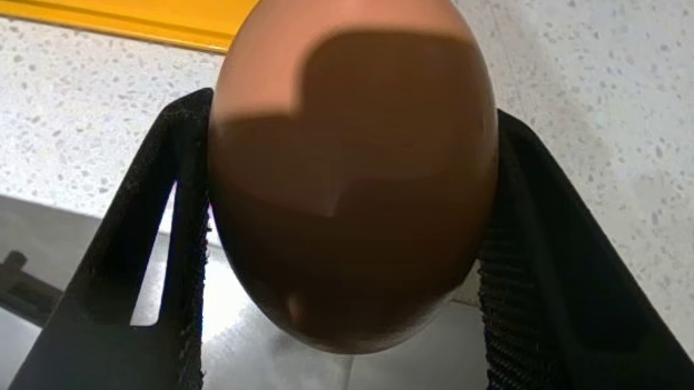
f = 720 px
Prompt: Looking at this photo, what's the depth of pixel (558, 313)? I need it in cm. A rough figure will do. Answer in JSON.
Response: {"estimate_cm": 8}

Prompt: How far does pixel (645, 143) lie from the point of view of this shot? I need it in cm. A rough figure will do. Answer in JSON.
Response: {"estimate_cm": 36}

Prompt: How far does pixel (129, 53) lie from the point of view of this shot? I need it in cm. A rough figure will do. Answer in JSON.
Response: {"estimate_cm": 32}

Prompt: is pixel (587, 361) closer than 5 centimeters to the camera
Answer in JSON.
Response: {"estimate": false}

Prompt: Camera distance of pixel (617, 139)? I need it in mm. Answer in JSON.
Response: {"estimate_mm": 354}

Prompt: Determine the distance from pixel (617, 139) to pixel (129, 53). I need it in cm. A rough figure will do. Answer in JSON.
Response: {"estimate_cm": 23}

